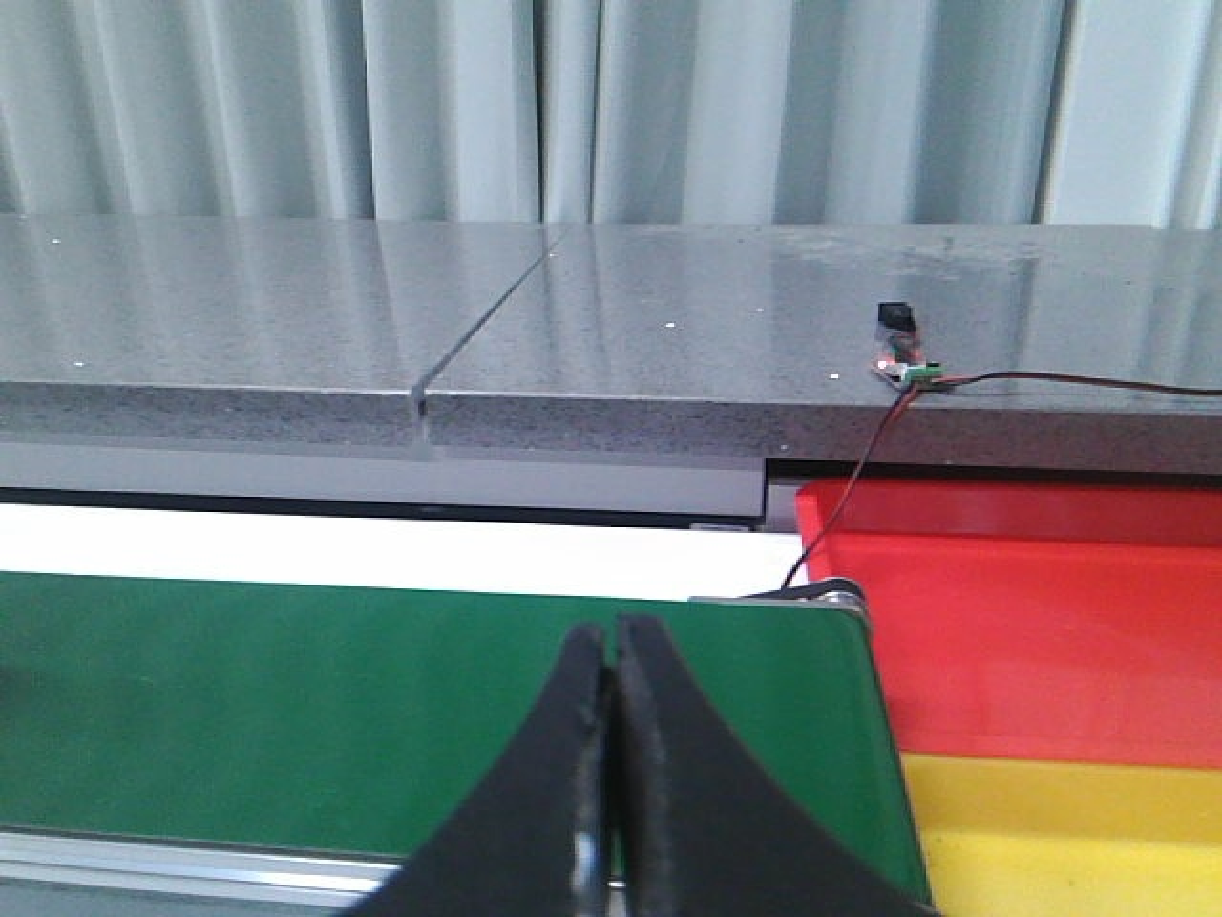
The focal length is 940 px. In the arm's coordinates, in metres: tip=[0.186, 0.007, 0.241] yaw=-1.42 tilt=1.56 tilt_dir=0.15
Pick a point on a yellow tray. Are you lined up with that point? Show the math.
Yellow tray: pixel (1037, 839)
Spot straight below the gripper: below the picture
Offset right in the picture ≈ 0.159 m
Offset up in the picture ≈ 0.198 m
Picture right, in the arm's axes = (cos(yaw), sin(yaw)) = (cos(-1.42), sin(-1.42)) = (0.150, -0.989)
Picture up, in the arm's axes = (-sin(yaw), cos(yaw)) = (0.989, 0.150)
Move = offset right × picture right + offset up × picture up = 0.159 × (0.150, -0.989) + 0.198 × (0.989, 0.150) = (0.220, -0.128) m
Goal = tip + move = (0.186, 0.007) + (0.220, -0.128) = (0.406, -0.121) m
Distance to move = √(0.220² + (-0.128)²) = 0.255 m
Lined up (within 0.02 m)? 0.255 ≥ 0.02, so no
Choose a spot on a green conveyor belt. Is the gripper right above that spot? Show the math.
Green conveyor belt: pixel (308, 717)
Spot straight below the gripper: below the picture
Offset right in the picture ≈ -0.121 m
Offset up in the picture ≈ 0.191 m
Picture right, in the arm's axes = (cos(yaw), sin(yaw)) = (cos(-1.42), sin(-1.42)) = (0.150, -0.989)
Picture up, in the arm's axes = (-sin(yaw), cos(yaw)) = (0.989, 0.150)
Move = offset right × picture right + offset up × picture up = -0.121 × (0.150, -0.989) + 0.191 × (0.989, 0.150) = (0.171, 0.148) m
Goal = tip + move = (0.186, 0.007) + (0.171, 0.148) = (0.357, 0.155) m
Distance to move = √(0.171² + 0.148²) = 0.226 m
Lined up (within 0.02 m)? 0.226 ≥ 0.02, so no
